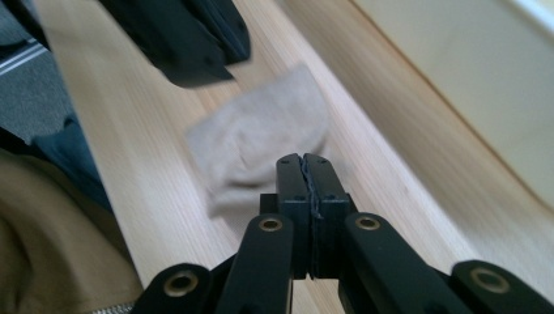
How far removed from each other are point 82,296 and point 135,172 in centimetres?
8.4

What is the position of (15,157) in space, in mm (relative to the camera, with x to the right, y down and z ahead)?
(-208, 1, 224)

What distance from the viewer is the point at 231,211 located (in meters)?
0.172

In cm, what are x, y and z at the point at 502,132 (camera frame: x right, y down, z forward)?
(11.7, -1.2, 14.6)

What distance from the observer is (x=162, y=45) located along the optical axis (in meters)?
0.085

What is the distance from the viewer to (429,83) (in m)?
0.177

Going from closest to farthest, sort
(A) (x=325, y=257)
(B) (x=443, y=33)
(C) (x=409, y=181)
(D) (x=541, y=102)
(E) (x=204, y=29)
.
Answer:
(A) (x=325, y=257) → (E) (x=204, y=29) → (D) (x=541, y=102) → (B) (x=443, y=33) → (C) (x=409, y=181)

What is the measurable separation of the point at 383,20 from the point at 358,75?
3.7 centimetres

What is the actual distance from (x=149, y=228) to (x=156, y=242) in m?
0.010

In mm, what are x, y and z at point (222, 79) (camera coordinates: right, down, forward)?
(-18, -26, 95)

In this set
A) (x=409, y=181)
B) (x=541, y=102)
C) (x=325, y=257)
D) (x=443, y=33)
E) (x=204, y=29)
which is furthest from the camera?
(x=409, y=181)

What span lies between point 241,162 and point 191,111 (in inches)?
2.05

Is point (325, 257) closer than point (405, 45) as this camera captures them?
Yes

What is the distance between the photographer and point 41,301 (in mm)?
177

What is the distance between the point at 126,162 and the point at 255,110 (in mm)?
93

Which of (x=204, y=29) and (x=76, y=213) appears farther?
(x=76, y=213)

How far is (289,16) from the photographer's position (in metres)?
0.209

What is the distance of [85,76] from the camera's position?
215mm

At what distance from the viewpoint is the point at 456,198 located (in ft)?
0.524

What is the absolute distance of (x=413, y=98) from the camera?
179 millimetres

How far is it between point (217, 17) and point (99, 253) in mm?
178

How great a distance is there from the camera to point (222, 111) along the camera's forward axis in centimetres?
19.2

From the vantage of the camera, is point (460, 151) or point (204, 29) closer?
point (204, 29)
